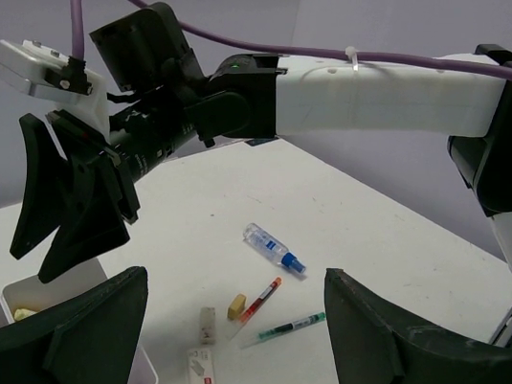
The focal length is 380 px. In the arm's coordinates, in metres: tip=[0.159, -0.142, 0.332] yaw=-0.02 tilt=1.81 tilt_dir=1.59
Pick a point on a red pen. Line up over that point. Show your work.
Red pen: pixel (261, 299)
Going straight down, the gripper lands: below the picture
Error right in the picture: about 0.069 m
Error up in the picture: about 0.283 m
Picture right, in the arm's axes = (cos(yaw), sin(yaw)) = (cos(-0.02), sin(-0.02)) = (1.000, -0.020)
Picture up, in the arm's axes = (-sin(yaw), cos(yaw)) = (0.020, 1.000)
Move = error right * picture right + error up * picture up = 0.069 * (1.000, -0.020) + 0.283 * (0.020, 1.000) = (0.075, 0.282) m
New position = tip + move = (0.159, -0.142) + (0.075, 0.282) = (0.234, 0.140) m
Distance to move = sqrt(0.075^2 + 0.282^2) = 0.292 m
Lined up to begin with (within 0.02 m)? 0.292 >= 0.02, so no
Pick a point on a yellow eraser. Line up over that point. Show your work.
Yellow eraser: pixel (235, 306)
Going straight down, the gripper lands: below the picture
Error right in the picture: about 0.030 m
Error up in the picture: about 0.253 m
Picture right, in the arm's axes = (cos(yaw), sin(yaw)) = (cos(-0.02), sin(-0.02)) = (1.000, -0.020)
Picture up, in the arm's axes = (-sin(yaw), cos(yaw)) = (0.020, 1.000)
Move = error right * picture right + error up * picture up = 0.030 * (1.000, -0.020) + 0.253 * (0.020, 1.000) = (0.035, 0.252) m
New position = tip + move = (0.159, -0.142) + (0.035, 0.252) = (0.194, 0.110) m
Distance to move = sqrt(0.035^2 + 0.252^2) = 0.254 m
Lined up to begin with (within 0.02 m)? 0.254 >= 0.02, so no
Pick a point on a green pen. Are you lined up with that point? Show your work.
Green pen: pixel (288, 328)
Going straight down, the gripper lands: below the picture
Error right in the picture: about 0.107 m
Error up in the picture: about 0.235 m
Picture right, in the arm's axes = (cos(yaw), sin(yaw)) = (cos(-0.02), sin(-0.02)) = (1.000, -0.020)
Picture up, in the arm's axes = (-sin(yaw), cos(yaw)) = (0.020, 1.000)
Move = error right * picture right + error up * picture up = 0.107 * (1.000, -0.020) + 0.235 * (0.020, 1.000) = (0.112, 0.233) m
New position = tip + move = (0.159, -0.142) + (0.112, 0.233) = (0.271, 0.091) m
Distance to move = sqrt(0.112^2 + 0.233^2) = 0.259 m
Lined up (within 0.02 m)? 0.259 >= 0.02, so no
